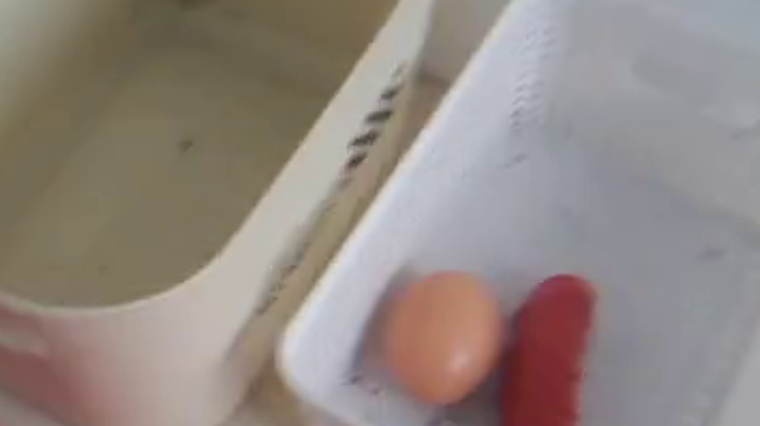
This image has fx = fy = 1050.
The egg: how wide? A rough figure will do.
5 cm
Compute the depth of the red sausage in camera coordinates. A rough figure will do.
40 cm
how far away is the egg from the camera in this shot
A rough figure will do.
40 cm
